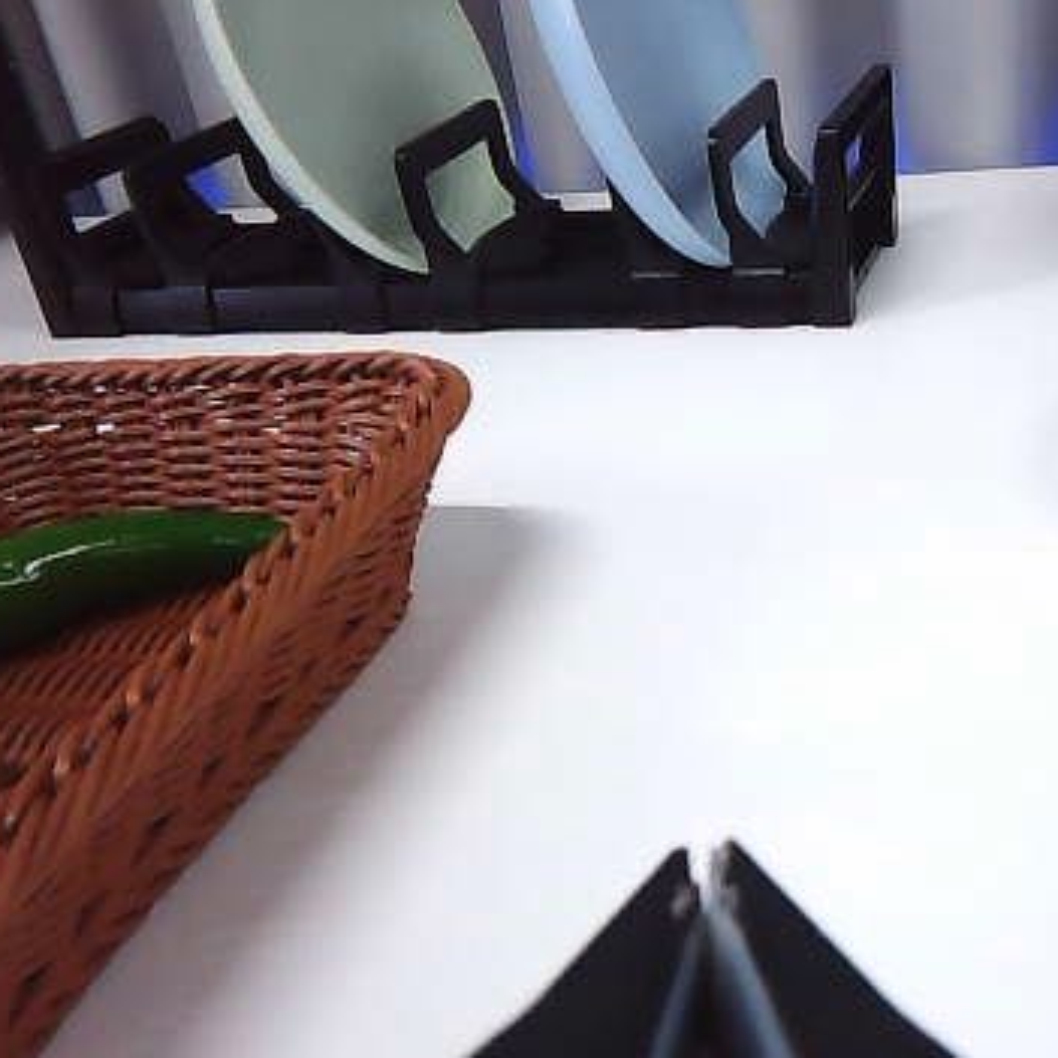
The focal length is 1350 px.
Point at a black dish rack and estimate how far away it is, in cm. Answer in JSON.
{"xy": [173, 263], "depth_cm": 65.1}
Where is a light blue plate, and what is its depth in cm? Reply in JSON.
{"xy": [640, 22], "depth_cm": 59.7}
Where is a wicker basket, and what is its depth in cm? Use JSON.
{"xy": [152, 715], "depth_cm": 25.4}
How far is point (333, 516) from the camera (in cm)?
31.5
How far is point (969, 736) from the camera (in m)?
0.321
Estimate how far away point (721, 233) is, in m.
0.575
